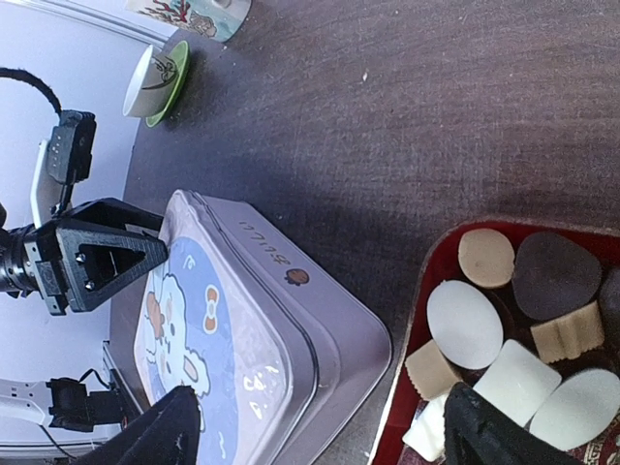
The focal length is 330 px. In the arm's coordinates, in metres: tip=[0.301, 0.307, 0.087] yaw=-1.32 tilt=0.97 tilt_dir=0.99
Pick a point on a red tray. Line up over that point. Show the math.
Red tray: pixel (440, 266)
Where the gripper would land: (406, 376)
Error right in the image ≈ 0.017 m
Error up in the image ≈ 0.046 m
Image right, in the arm's axes = (cos(yaw), sin(yaw)) = (cos(-1.32), sin(-1.32)) = (0.248, -0.969)
Image up, in the arm's axes = (-sin(yaw), cos(yaw)) = (0.969, 0.248)
Move = error right × image right + error up × image up = 0.017 × (0.248, -0.969) + 0.046 × (0.969, 0.248) = (0.049, -0.005) m
Goal = tip + move = (0.301, 0.307) + (0.049, -0.005) = (0.350, 0.302) m
Distance to move = √(0.049² + (-0.005)²) = 0.049 m
Lined up before the move (within 0.02 m)? 0.049 ≥ 0.02, so no
